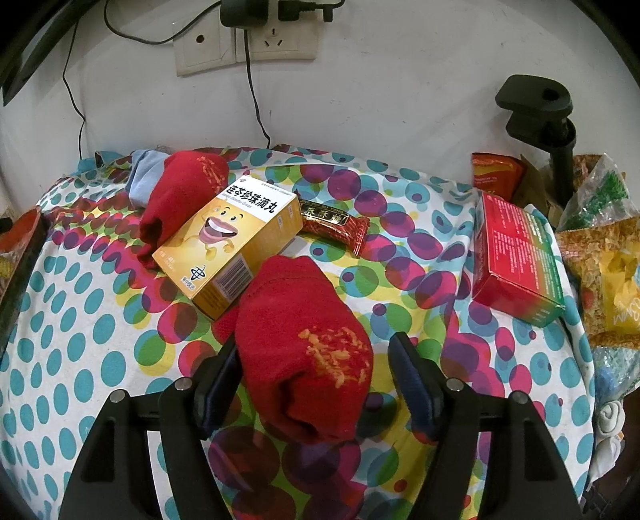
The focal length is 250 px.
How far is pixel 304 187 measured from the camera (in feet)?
0.698

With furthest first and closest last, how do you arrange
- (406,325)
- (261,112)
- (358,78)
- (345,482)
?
(261,112)
(358,78)
(406,325)
(345,482)

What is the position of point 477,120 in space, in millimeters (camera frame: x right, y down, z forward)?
(173, -166, 191)

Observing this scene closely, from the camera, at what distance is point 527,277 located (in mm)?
122

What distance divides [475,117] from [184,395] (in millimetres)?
323

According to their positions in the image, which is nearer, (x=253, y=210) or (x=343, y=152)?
(x=253, y=210)

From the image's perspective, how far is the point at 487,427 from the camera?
5.7cm

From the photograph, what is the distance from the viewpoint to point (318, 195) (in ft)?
0.688

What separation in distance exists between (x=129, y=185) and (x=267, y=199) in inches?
6.70

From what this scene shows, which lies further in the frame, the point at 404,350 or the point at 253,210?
the point at 253,210

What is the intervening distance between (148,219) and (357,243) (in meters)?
0.138

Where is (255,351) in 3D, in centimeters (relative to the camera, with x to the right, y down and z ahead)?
(-2.2, 2.8, 8.1)

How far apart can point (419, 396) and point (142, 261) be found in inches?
7.72

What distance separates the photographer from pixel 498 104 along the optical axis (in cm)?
14.6

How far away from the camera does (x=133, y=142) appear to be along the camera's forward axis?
0.880ft

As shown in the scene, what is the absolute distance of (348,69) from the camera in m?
0.185

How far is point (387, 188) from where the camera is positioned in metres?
0.202

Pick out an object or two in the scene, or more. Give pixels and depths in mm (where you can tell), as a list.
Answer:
- rolled red sock [303,340]: 78 mm
- black clamp stand [536,107]
- yellow carton [227,244]: 126 mm
- dotted cloth [80,320]
- pale blue sock [142,176]: 181 mm
- red snack bar [331,220]: 167 mm
